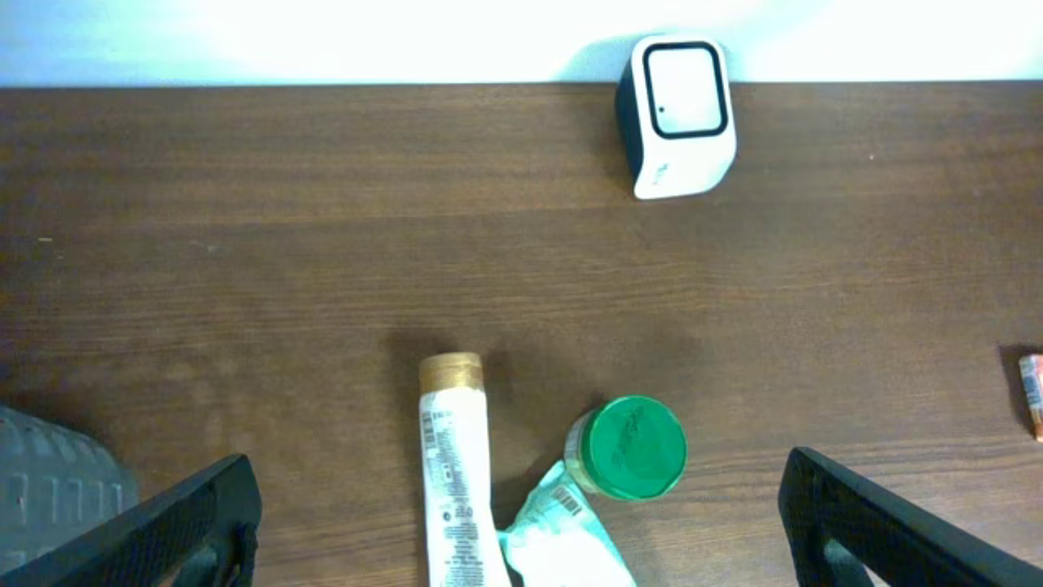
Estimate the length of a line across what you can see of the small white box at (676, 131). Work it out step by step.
Real size ≈ 14.1 cm
Opposite edges: (663, 36), (686, 194)
Apparent size = √((686 − 663)² + (194 − 36)²) = 160 px
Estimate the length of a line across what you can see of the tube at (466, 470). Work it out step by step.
Real size ≈ 4.6 cm
Opposite edges: (425, 473), (490, 469)
Apparent size = √((490 − 425)² + (473 − 469)²) = 65 px
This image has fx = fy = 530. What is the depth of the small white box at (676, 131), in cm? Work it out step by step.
Distance from the camera = focal length × real size / apparent size = 530 × 14.1 / 160 = 46.7 cm
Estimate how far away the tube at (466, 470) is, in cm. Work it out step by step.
Distance from the camera = focal length × real size / apparent size = 530 × 4.6 / 65 = 37.5 cm
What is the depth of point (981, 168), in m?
0.581
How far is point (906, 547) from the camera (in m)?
0.065
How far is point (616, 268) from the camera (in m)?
0.480
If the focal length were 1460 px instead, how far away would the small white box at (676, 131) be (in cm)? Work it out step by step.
Distance from the camera = focal length × real size / apparent size = 1460 × 14.1 / 160 = 128.7 cm
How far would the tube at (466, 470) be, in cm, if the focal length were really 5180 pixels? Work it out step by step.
Distance from the camera = focal length × real size / apparent size = 5180 × 4.6 / 65 = 366.6 cm
